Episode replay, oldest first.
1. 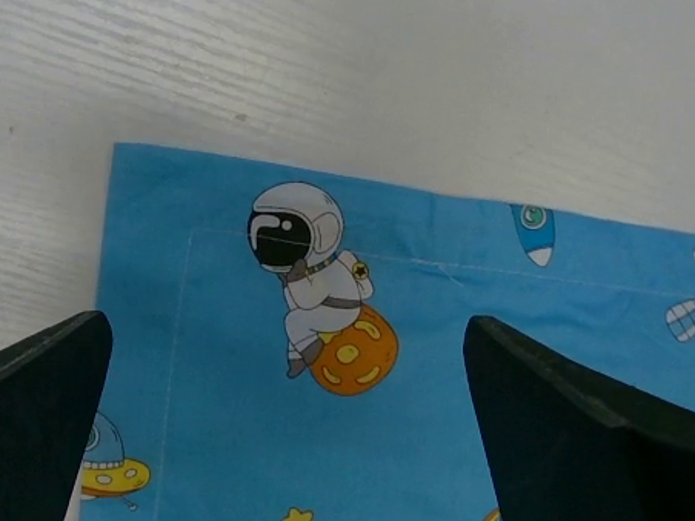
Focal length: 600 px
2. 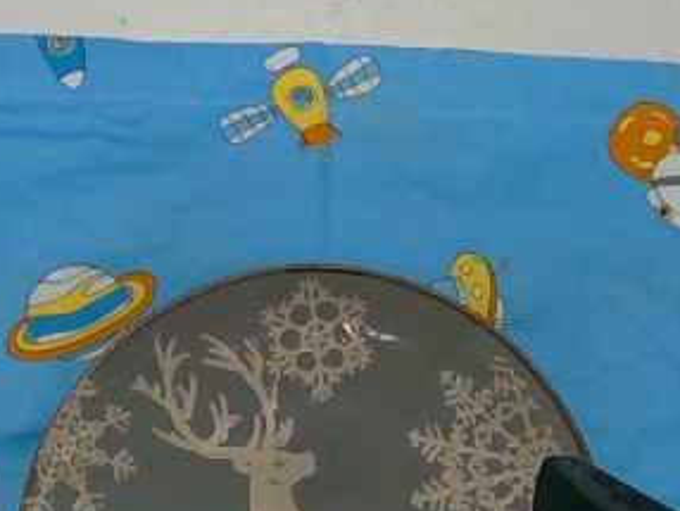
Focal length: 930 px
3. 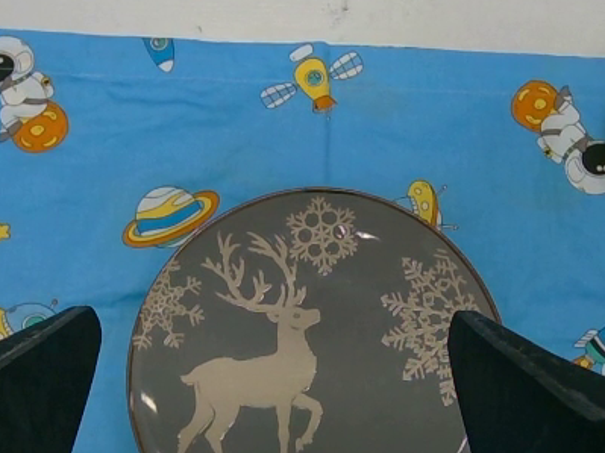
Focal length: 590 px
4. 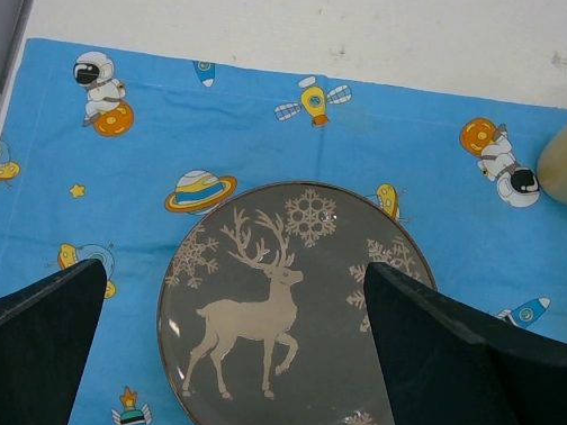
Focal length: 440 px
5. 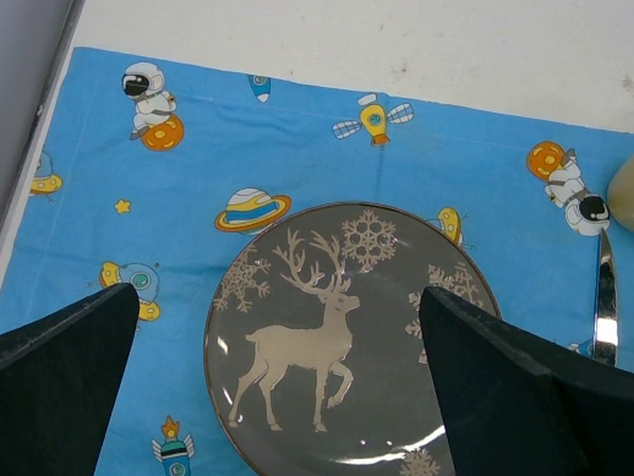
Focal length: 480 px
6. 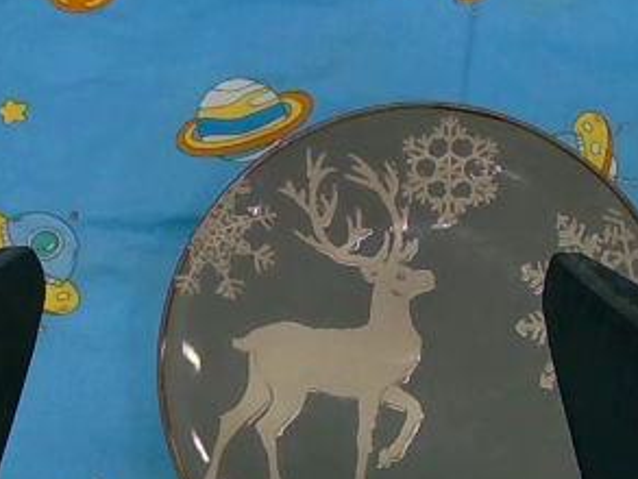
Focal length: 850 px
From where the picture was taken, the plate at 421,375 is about 0.353 m away.
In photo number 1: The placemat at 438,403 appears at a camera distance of 0.253 m.
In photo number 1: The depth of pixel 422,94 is 0.223 m.
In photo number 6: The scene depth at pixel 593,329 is 0.125 m.
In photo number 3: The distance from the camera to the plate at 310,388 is 0.335 m.
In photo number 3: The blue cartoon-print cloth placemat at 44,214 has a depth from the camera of 0.355 m.
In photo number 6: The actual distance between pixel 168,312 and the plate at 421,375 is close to 0.106 m.
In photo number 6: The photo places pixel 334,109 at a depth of 0.372 m.
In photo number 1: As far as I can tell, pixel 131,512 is 0.216 m from the camera.
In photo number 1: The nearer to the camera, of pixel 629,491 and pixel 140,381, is pixel 629,491.
